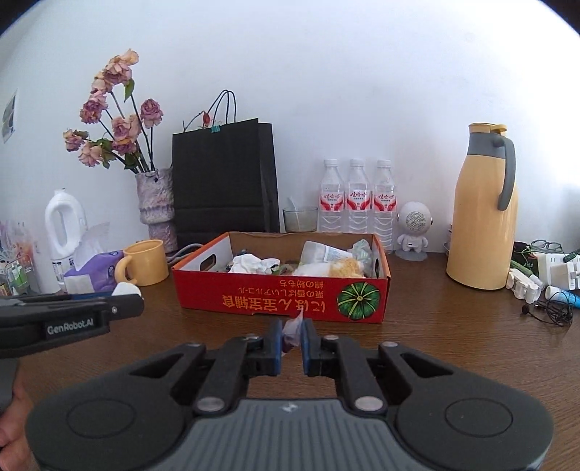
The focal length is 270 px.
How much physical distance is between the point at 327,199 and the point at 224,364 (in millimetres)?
572

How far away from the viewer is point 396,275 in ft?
1.690

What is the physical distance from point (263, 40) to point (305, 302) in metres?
0.680

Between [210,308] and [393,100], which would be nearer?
[210,308]

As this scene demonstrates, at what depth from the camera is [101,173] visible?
0.807 meters

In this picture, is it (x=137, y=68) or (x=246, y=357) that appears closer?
(x=246, y=357)

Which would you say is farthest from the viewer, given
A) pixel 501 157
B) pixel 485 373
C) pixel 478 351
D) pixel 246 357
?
pixel 501 157

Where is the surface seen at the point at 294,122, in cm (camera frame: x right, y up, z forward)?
(1.0, 34.8, 61.5)

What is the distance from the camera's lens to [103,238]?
0.503 m

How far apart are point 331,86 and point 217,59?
340mm

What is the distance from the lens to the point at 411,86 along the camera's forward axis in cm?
51.0

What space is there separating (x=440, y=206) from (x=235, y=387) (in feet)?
2.251

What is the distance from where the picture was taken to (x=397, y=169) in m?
0.598

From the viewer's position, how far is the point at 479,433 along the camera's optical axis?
3.8cm

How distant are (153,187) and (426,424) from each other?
0.754m

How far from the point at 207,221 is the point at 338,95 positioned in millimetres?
453

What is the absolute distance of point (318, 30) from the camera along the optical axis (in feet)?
1.658

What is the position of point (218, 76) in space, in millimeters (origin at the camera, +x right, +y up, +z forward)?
(-202, 514, 607)

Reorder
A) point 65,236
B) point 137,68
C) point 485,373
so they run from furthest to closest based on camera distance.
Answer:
point 137,68
point 65,236
point 485,373

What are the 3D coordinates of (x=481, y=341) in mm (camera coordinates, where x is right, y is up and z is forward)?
(263, -111, 290)

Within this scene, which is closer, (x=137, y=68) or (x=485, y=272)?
(x=485, y=272)

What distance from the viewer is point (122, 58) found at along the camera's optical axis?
1.182ft

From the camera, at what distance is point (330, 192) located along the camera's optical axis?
60.6cm
